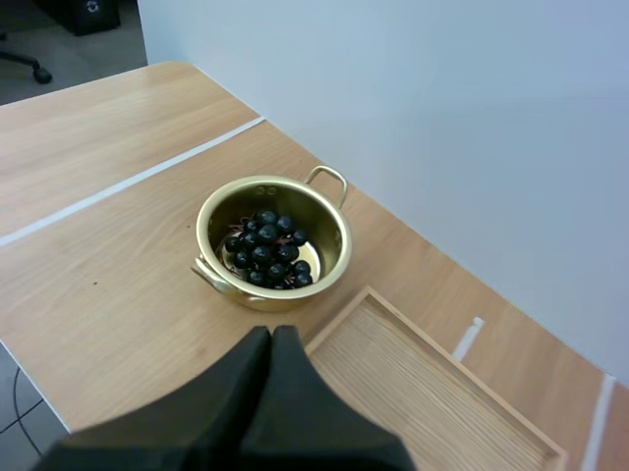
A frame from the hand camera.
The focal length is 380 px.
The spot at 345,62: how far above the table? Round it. 16 cm
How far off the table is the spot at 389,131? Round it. 11 cm
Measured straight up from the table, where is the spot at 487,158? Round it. 16 cm
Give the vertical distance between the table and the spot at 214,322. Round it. 0 cm
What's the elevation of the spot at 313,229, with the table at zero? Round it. 3 cm
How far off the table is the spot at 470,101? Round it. 20 cm
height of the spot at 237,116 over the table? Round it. 0 cm
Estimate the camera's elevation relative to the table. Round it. 38 cm
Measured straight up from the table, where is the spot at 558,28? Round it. 29 cm
